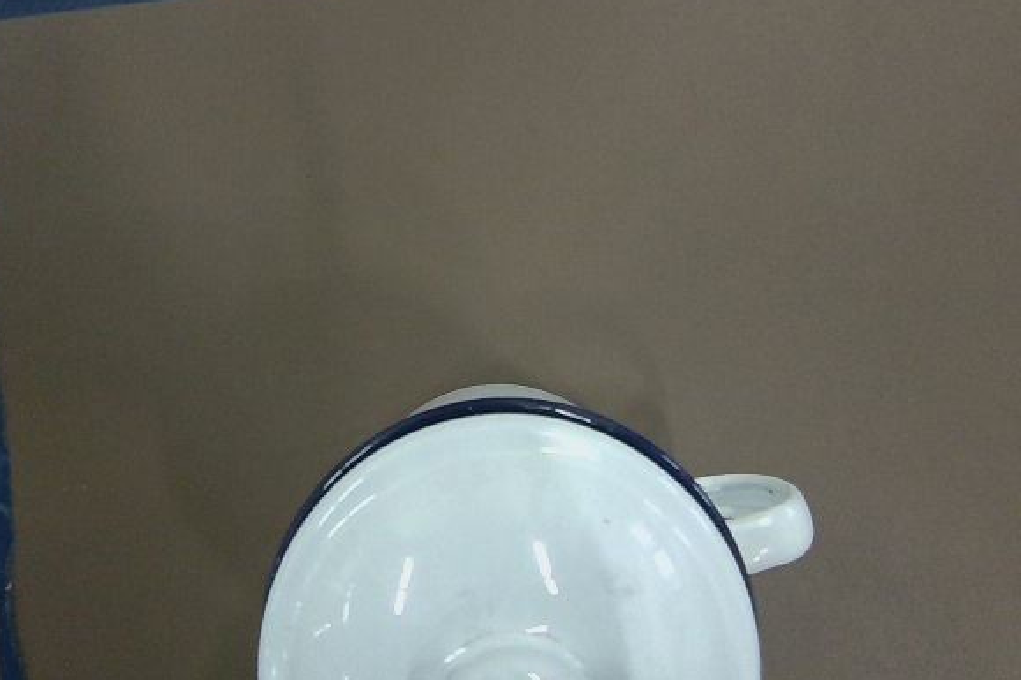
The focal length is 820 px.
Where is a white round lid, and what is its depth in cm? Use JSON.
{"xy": [490, 520], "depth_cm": 17.2}
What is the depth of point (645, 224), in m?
0.29
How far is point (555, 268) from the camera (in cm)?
28.7
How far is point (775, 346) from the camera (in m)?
0.28
